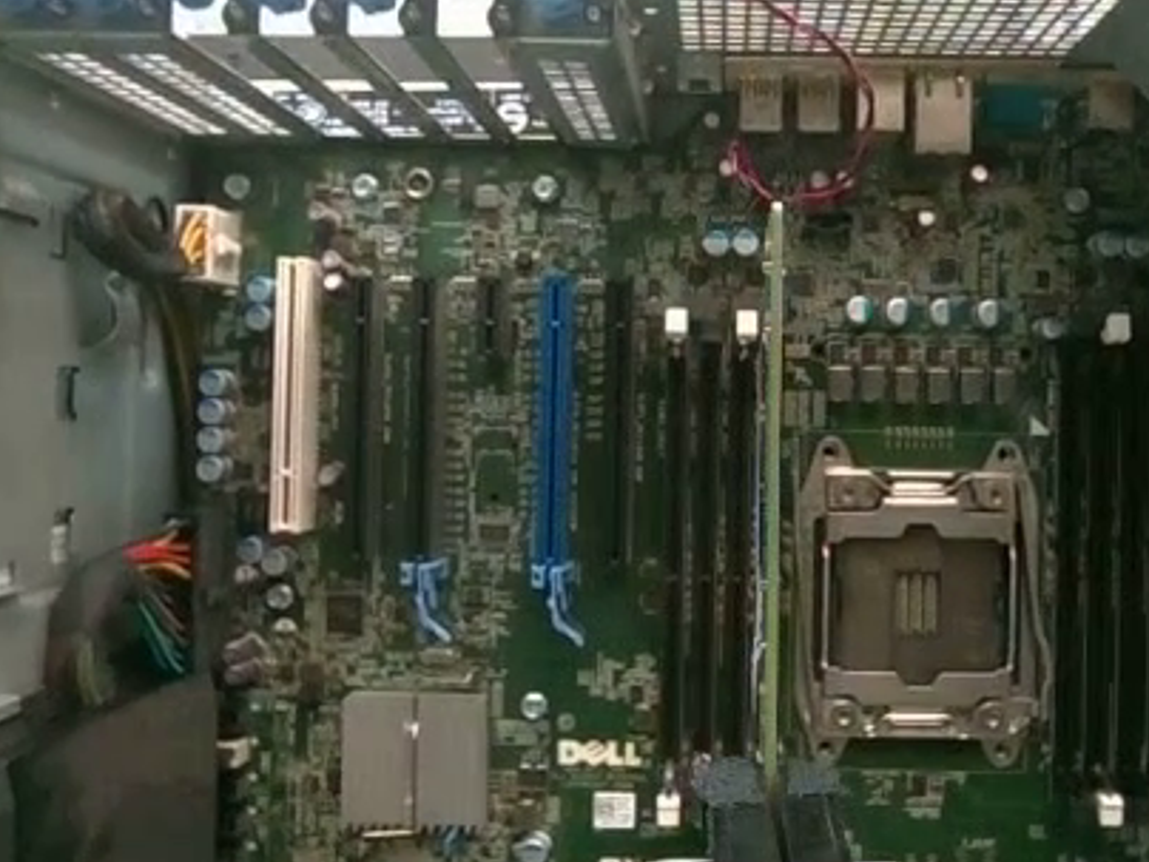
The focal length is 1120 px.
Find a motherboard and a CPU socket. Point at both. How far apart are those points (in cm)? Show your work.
Motherboard: pixel (652, 476), depth: about 35.9 cm
CPU socket: pixel (920, 613), depth: about 35.4 cm
Gap across the image: about 9.5 cm
Depth gap = 35.9 - 35.4 = 0.5 cm
Distance = sqrt(gap across the image^2 + depth gap^2) = sqrt(9.5^2 + 0.5^2) = 9.5 cm
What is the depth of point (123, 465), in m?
0.331
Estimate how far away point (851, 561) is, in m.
0.355
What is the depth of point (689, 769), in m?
0.352
